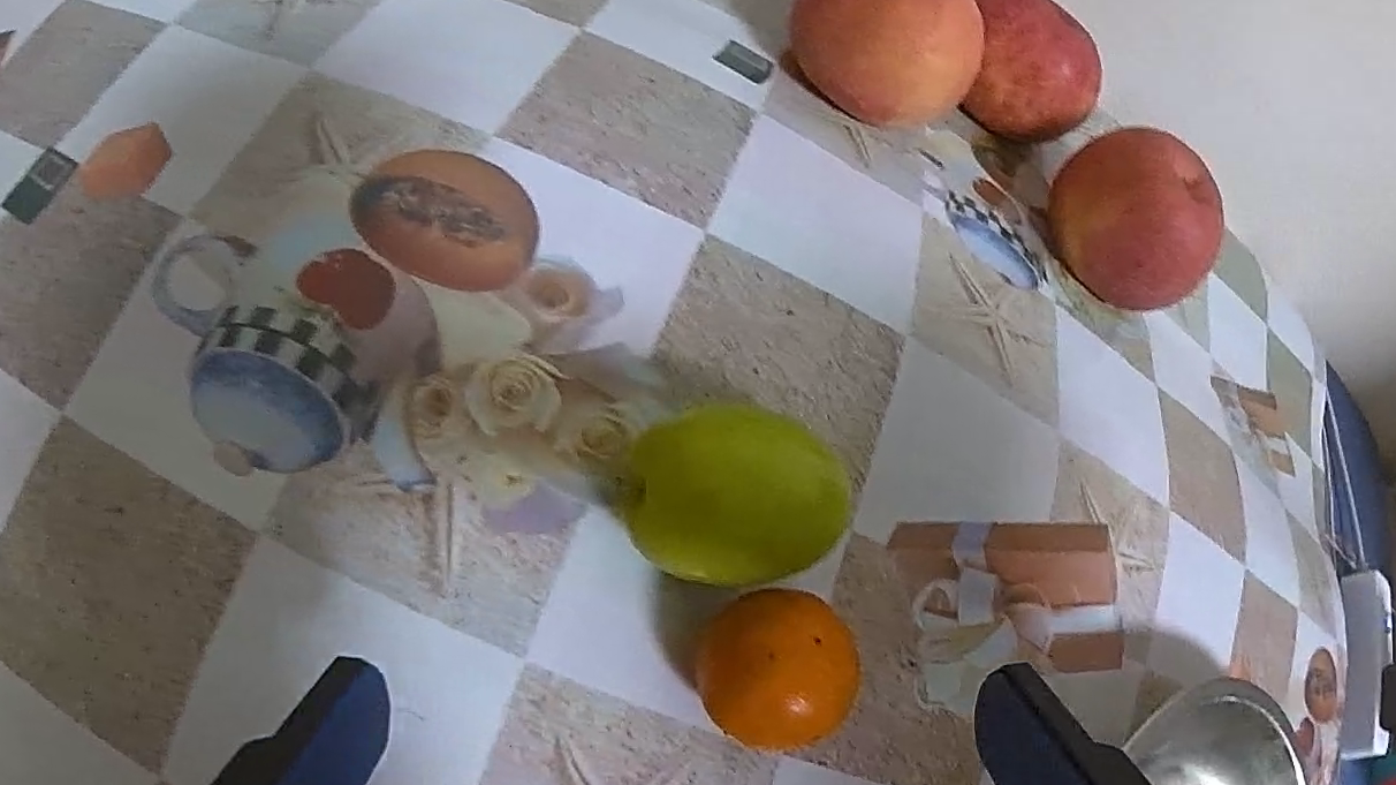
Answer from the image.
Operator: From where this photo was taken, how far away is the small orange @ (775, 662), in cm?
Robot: 13.8 centimetres
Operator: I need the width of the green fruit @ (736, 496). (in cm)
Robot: 4.9 centimetres
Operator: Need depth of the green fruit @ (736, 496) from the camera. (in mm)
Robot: 139 millimetres
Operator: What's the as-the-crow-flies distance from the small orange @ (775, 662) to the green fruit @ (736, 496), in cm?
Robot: 3.5 centimetres
